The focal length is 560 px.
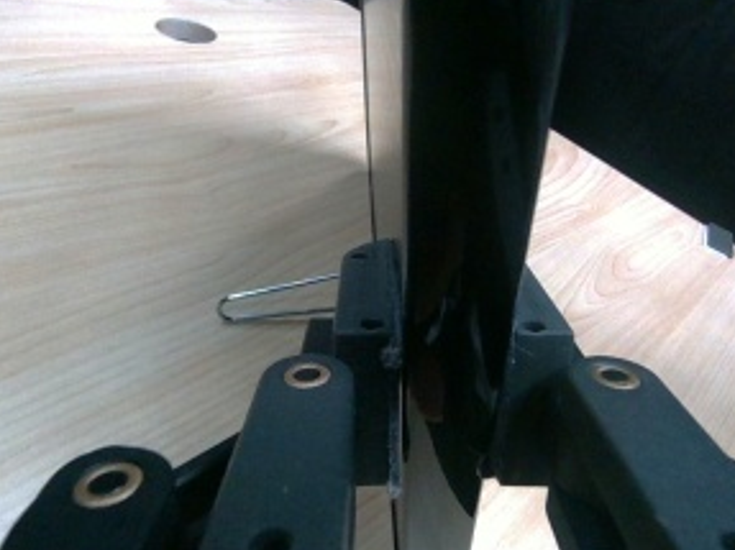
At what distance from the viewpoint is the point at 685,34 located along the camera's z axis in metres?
1.076

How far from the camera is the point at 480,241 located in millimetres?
64

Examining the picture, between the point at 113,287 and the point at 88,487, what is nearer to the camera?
the point at 88,487

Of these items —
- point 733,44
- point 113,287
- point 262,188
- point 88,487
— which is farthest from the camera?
point 733,44

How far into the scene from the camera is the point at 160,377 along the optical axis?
0.710 ft

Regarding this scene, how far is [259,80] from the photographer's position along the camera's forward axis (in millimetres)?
436

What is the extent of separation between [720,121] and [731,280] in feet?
2.778

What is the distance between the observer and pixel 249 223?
301 millimetres

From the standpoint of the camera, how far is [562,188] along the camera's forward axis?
1.458 ft

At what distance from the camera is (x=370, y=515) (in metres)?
0.198

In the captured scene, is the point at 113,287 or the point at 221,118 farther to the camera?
the point at 221,118

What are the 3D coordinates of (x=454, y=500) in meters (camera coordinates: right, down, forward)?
(0.013, 0.034, 0.084)

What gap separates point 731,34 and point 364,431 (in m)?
1.258

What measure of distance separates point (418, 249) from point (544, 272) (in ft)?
0.971

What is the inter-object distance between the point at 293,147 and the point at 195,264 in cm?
13.9

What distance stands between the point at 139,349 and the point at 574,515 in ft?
0.632

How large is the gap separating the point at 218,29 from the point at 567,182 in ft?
1.084

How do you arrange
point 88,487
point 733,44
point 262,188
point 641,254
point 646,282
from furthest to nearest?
point 733,44 > point 641,254 > point 646,282 > point 262,188 > point 88,487

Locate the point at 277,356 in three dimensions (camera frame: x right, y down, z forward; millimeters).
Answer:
(-38, 35, 240)

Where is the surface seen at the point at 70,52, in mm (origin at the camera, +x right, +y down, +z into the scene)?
(-207, -155, 388)

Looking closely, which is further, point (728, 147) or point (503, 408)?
point (728, 147)

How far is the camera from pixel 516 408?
3.14 inches

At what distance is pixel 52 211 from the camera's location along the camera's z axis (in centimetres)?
26.8
